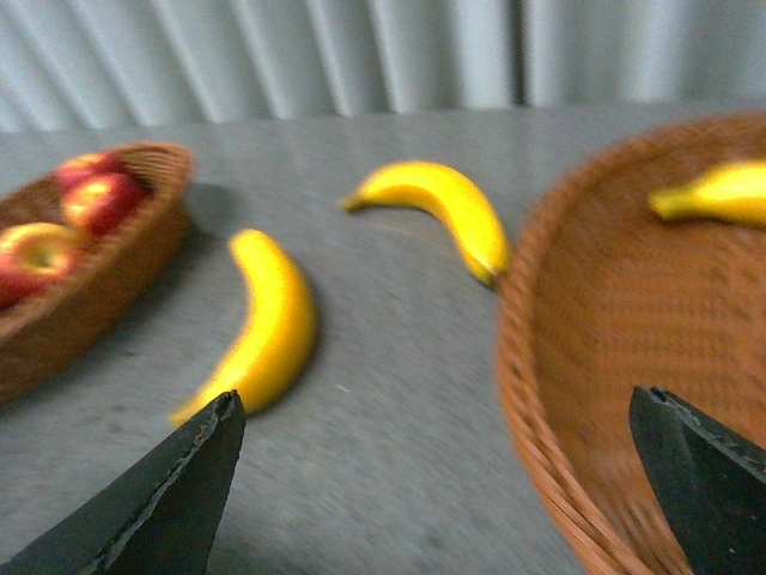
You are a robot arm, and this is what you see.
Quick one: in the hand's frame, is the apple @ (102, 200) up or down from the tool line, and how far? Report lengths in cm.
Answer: 6.7 cm down
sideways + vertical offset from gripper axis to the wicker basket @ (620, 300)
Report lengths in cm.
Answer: 13.3 cm to the right and 7.6 cm down
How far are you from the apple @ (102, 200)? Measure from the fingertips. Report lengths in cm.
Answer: 41.5 cm
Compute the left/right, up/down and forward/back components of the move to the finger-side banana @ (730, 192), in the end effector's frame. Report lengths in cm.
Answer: 20.4 cm to the right, 2.2 cm down and 20.7 cm forward
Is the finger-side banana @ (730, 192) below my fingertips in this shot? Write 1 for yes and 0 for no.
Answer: 0
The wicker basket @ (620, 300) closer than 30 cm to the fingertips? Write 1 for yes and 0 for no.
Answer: 1
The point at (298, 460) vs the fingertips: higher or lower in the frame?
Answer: lower
